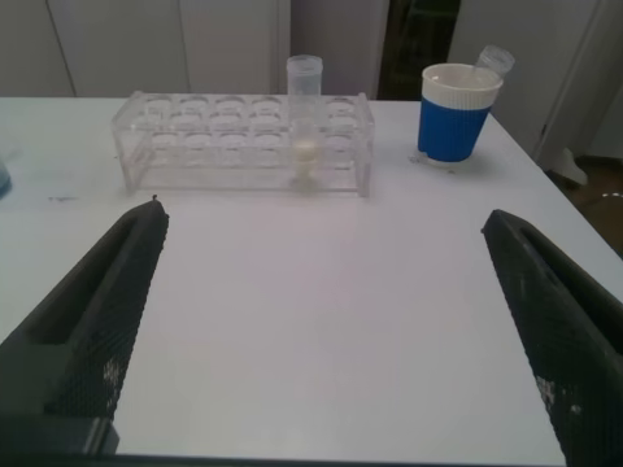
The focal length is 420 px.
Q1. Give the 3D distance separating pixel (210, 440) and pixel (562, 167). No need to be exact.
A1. About 189 centimeters.

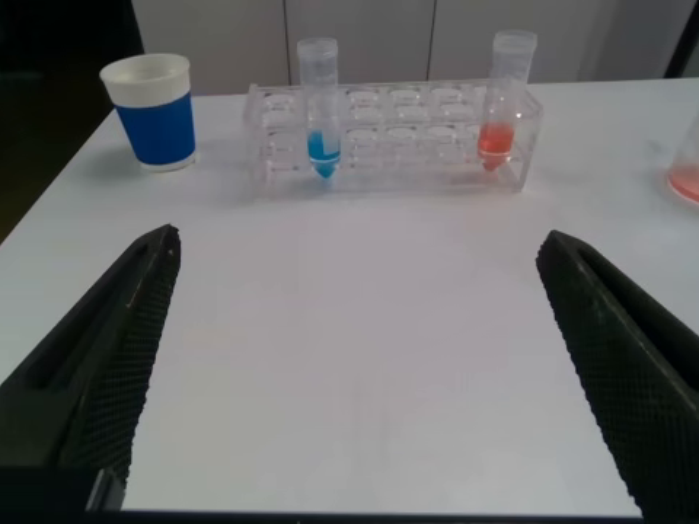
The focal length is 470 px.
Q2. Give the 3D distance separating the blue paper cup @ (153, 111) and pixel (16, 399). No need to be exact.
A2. About 39 centimeters.

